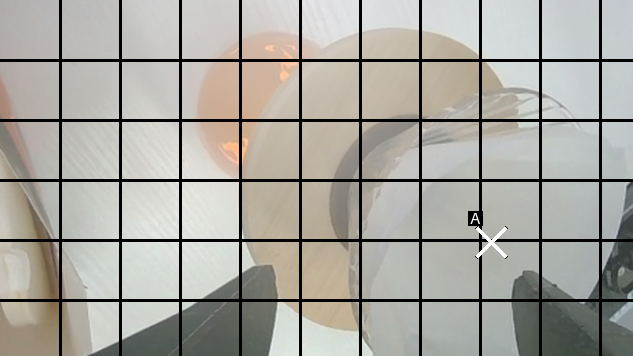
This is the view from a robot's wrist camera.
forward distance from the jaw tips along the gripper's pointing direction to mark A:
1in
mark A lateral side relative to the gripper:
Right
